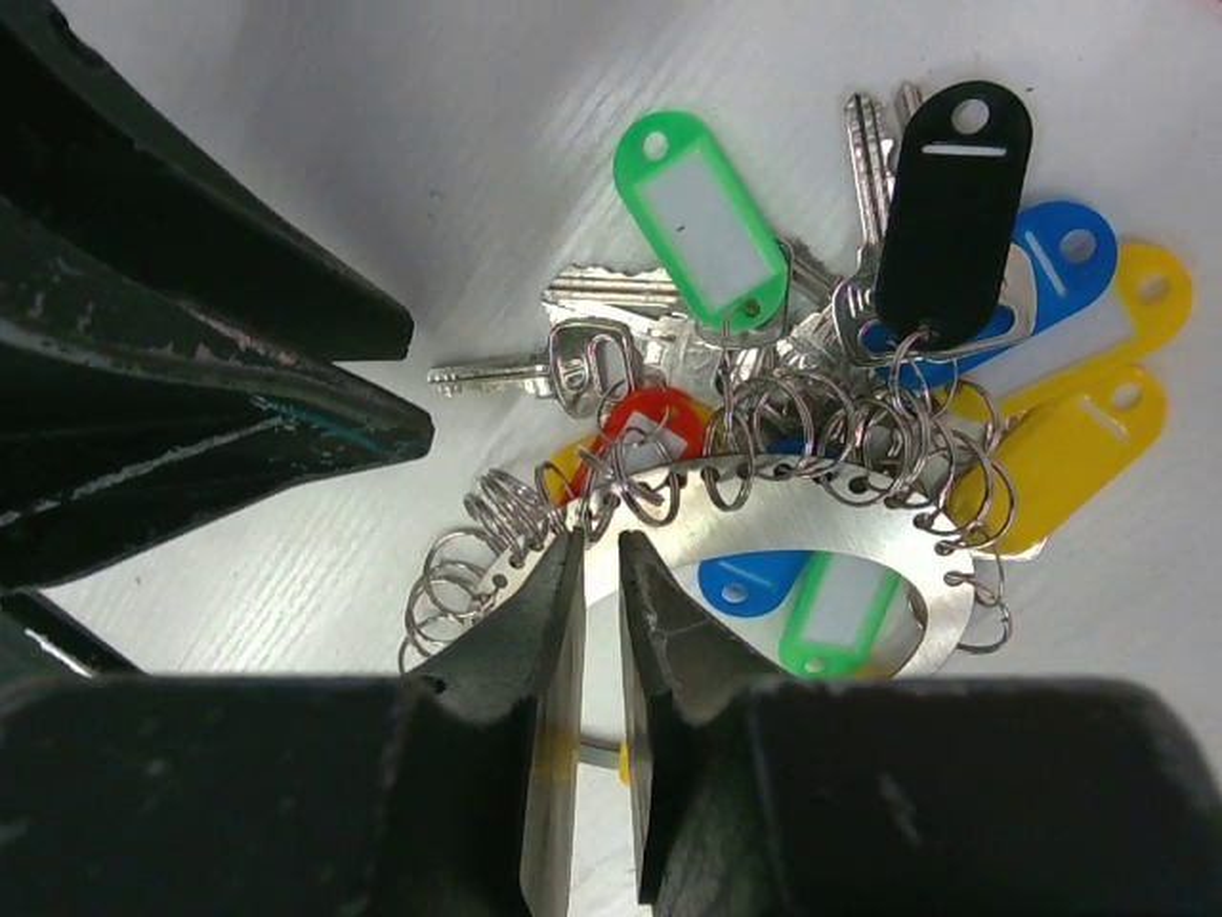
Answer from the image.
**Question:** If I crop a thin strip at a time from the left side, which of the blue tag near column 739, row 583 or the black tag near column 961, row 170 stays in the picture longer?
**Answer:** the black tag

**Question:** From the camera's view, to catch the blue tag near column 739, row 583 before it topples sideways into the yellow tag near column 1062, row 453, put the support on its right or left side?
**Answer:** right

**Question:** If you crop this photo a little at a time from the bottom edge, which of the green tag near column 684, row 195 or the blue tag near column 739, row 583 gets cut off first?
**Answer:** the blue tag

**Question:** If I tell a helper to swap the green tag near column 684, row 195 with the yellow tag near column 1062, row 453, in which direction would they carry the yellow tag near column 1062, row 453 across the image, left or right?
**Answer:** left

